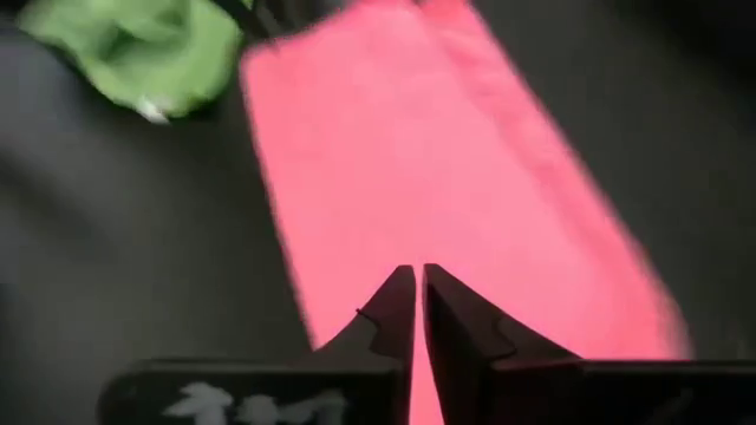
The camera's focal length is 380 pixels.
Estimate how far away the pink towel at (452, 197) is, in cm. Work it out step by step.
Physical size ≈ 16.7 cm
Edge pixels: (284, 245), (578, 162)
Size in the image = √((578 − 284)² + (245 − 162)²) = 305 px
Distance = focal length × physical size ÷ size in the image = 380 × 16.7 ÷ 305 = 20.8 cm
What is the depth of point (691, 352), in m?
0.152
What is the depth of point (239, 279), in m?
0.226
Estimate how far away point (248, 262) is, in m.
0.229
